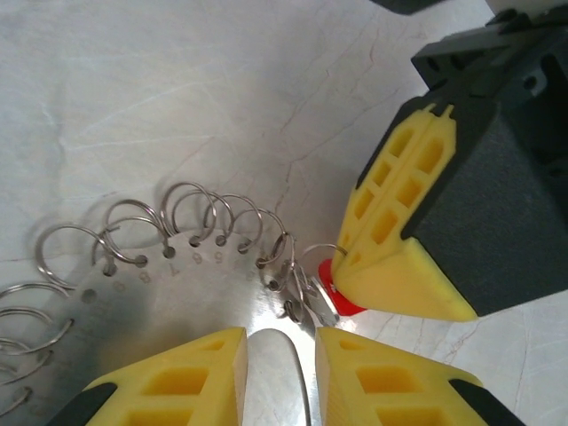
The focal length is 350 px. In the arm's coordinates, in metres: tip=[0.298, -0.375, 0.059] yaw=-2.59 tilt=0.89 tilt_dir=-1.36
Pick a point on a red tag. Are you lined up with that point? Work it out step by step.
Red tag: at (346, 308)
Spot straight below the gripper: (242, 346)
Offset right in the image ≈ 0.034 m
Offset up in the image ≈ 0.013 m
Image right, in the arm's axes = (cos(yaw), sin(yaw)) = (cos(-2.59), sin(-2.59)) = (-0.852, -0.524)
Image up, in the arm's axes = (-sin(yaw), cos(yaw)) = (0.524, -0.852)
Move = offset right · image right + offset up · image up = 0.034 · (-0.852, -0.524) + 0.013 · (0.524, -0.852) = (-0.022, -0.029) m
Goal = tip + move = (0.298, -0.375) + (-0.022, -0.029) = (0.276, -0.404) m
Length of the move = √((-0.022)² + (-0.029)²) = 0.036 m
Lined up (within 0.02 m)? 0.036 ≥ 0.02, so no
